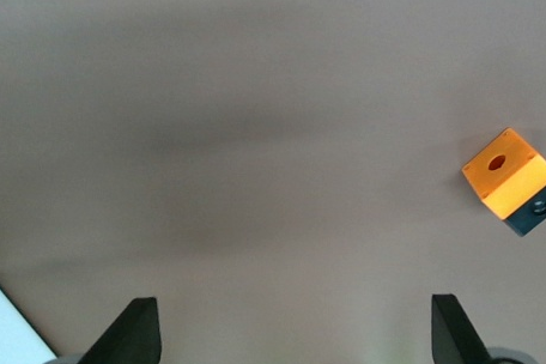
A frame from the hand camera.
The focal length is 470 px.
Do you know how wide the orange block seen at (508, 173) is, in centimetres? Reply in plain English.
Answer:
Edge to edge, the orange block seen at (508, 173) spans 7.0 cm.
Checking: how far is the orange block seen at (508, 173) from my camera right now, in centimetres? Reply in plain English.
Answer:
The camera is separated from the orange block seen at (508, 173) by 45.7 cm.
